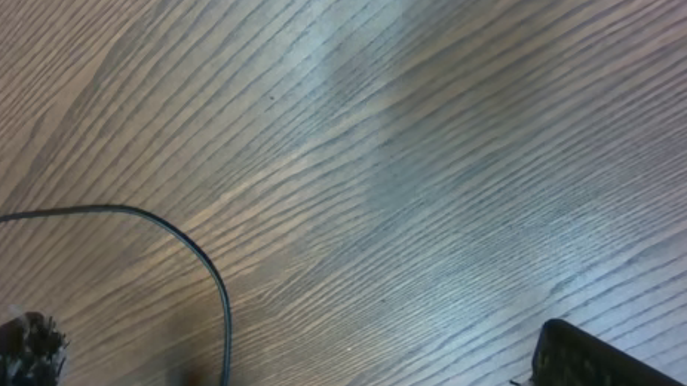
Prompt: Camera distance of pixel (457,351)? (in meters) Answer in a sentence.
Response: Pixel (457,351) appears at a camera distance of 0.340 m.

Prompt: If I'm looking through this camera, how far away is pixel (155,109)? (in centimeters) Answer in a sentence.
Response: In camera coordinates, pixel (155,109) has a depth of 30.1 cm.

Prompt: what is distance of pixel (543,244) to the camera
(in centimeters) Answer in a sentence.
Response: The camera sees pixel (543,244) at a depth of 30.3 cm.

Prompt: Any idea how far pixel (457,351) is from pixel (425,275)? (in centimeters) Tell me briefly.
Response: Straight-line distance, pixel (457,351) to pixel (425,275): 6.2 cm.

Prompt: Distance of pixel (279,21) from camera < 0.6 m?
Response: yes

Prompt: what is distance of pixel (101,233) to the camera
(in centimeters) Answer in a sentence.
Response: The z-distance from the camera to pixel (101,233) is 34.2 cm.

